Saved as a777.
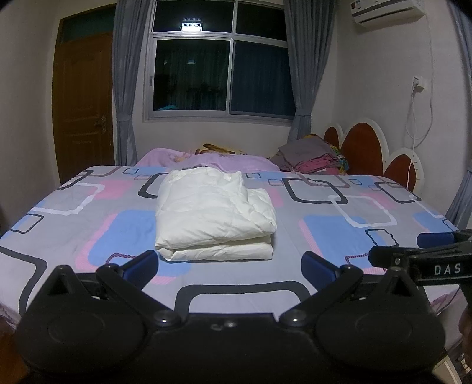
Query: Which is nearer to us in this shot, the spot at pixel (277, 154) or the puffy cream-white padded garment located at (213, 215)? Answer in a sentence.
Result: It's the puffy cream-white padded garment located at (213, 215).
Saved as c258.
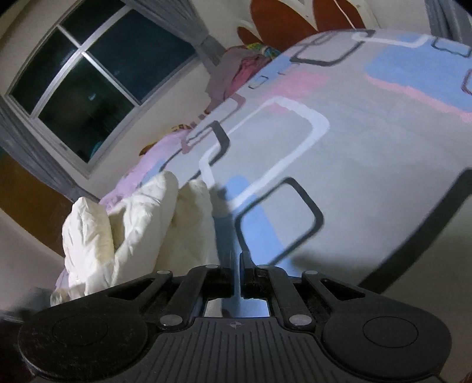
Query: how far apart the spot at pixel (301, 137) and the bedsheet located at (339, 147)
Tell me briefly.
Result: About 0.3 feet apart.
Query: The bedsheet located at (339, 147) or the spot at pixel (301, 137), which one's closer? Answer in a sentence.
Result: Pretty sure it's the bedsheet located at (339, 147).
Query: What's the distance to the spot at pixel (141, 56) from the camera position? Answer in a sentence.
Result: Its depth is about 5.0 feet.
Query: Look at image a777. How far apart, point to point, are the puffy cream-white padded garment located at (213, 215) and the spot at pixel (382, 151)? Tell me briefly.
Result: Somewhere around 5.3 feet.
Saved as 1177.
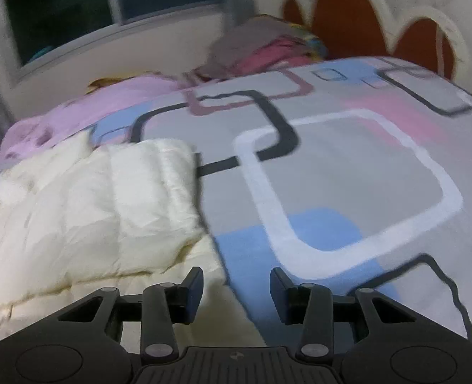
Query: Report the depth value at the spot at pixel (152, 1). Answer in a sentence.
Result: The camera is 4.5 feet from the spot at pixel (152, 1).
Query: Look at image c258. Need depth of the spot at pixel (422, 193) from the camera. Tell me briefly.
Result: About 0.6 feet from the camera.
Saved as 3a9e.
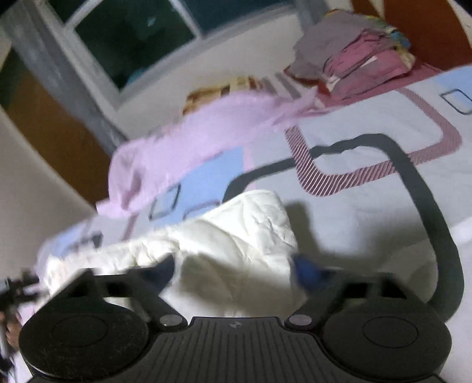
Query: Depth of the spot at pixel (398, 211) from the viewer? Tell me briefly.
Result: Somewhere near 0.6 feet.
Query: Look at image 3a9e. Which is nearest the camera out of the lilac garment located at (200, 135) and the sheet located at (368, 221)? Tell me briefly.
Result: the sheet
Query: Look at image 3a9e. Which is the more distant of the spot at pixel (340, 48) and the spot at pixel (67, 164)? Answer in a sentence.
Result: That's the spot at pixel (67, 164).
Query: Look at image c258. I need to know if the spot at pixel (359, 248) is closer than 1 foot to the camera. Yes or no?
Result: Yes
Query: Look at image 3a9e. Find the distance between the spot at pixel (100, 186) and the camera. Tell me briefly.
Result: Looks like 6.2 feet.
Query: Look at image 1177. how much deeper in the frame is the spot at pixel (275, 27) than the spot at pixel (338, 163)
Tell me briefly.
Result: Something like 3.2 feet.
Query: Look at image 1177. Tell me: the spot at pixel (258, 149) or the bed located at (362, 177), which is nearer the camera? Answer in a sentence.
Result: That's the bed located at (362, 177).
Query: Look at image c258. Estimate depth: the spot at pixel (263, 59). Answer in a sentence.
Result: The camera is 4.1 feet from the spot at pixel (263, 59).
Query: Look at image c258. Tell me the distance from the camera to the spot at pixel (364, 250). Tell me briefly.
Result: 0.7 feet.
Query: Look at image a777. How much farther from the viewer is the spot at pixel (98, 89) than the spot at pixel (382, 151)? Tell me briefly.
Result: Just about 0.8 feet.
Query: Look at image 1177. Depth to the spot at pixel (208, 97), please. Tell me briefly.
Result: Depth: 1.8 feet.
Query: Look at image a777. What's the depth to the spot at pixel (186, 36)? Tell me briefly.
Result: 5.6 feet.
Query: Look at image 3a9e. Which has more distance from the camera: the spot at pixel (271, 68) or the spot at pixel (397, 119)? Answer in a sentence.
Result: It's the spot at pixel (271, 68).
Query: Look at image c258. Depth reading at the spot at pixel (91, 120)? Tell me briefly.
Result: Estimated at 5.4 feet.
